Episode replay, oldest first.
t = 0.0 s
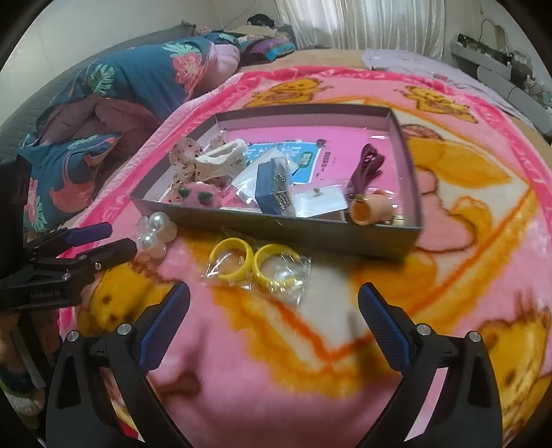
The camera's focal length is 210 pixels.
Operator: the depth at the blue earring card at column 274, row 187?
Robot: Its depth is about 15.4 cm.
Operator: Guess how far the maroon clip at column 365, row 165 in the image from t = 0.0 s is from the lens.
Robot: The camera is 17.7 cm from the maroon clip at column 365, row 165 in the image from t = 0.0 s.
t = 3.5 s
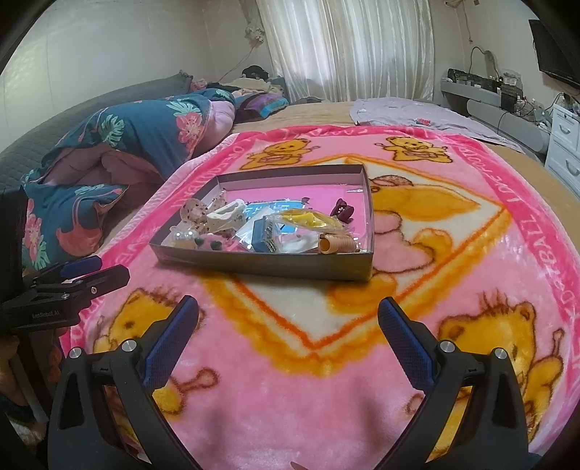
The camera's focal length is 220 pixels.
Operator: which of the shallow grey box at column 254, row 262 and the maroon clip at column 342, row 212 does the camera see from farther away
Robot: It's the maroon clip.
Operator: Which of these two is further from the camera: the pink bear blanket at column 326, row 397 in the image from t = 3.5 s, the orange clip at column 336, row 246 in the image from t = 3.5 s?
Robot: I think the orange clip.
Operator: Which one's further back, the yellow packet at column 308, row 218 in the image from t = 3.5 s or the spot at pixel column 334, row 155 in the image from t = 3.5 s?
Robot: The spot at pixel column 334, row 155 in the image from t = 3.5 s is farther.
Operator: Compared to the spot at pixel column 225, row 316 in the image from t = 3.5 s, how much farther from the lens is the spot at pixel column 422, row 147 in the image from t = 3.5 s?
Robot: About 28.2 cm further away.
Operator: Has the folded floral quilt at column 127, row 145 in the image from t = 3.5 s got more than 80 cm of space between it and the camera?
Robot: No
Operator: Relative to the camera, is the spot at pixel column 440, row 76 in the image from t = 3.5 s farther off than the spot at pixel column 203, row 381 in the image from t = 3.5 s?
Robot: Yes
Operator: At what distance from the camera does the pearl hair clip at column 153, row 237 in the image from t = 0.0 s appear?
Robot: Roughly 18.0 cm from the viewpoint.
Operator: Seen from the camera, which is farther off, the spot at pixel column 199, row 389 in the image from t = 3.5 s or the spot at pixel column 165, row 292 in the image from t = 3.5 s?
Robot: The spot at pixel column 165, row 292 in the image from t = 3.5 s, it's more distant.
